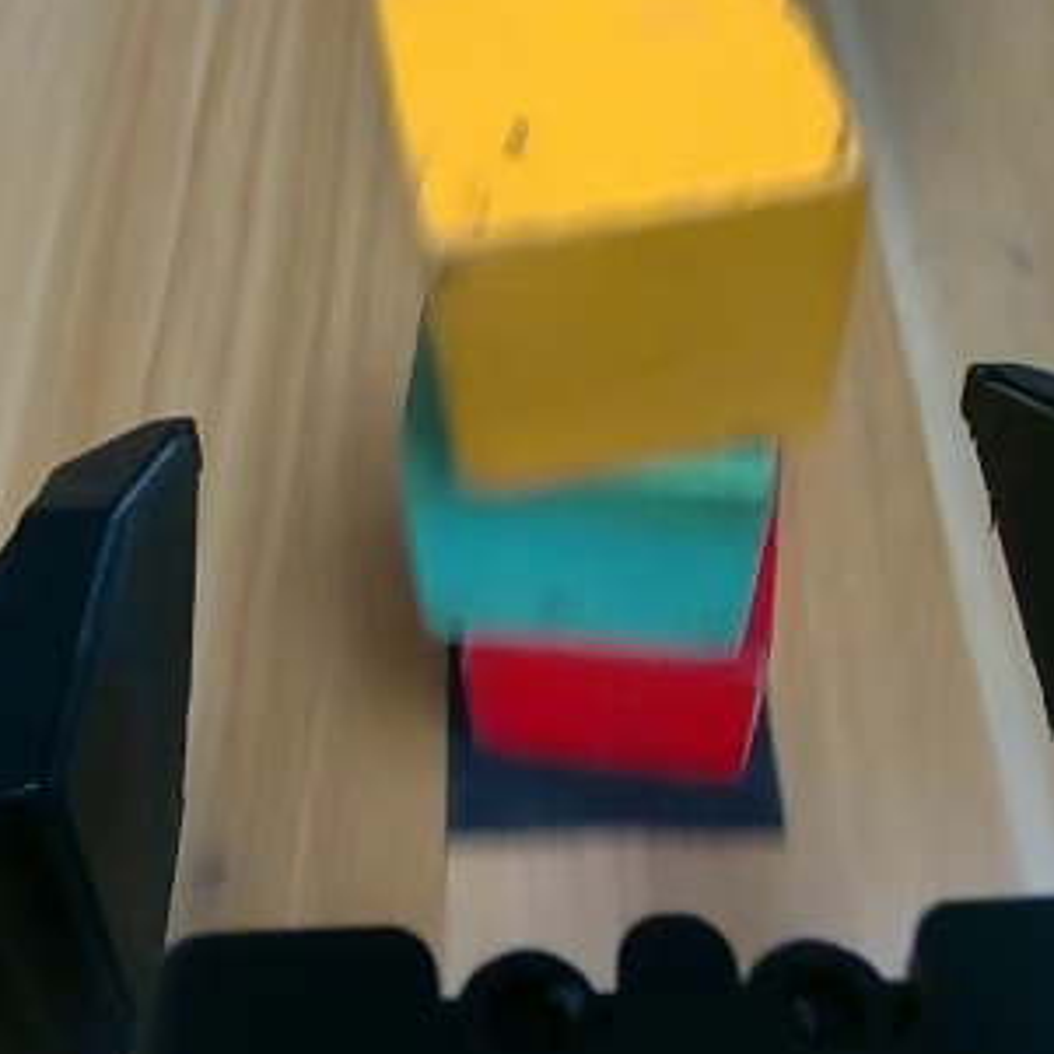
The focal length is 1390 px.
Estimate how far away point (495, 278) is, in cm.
12.1
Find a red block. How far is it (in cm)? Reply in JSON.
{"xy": [551, 702], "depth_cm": 19.2}
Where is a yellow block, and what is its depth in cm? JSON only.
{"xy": [632, 141], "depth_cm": 12.2}
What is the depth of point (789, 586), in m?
0.220
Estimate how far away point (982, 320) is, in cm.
24.7
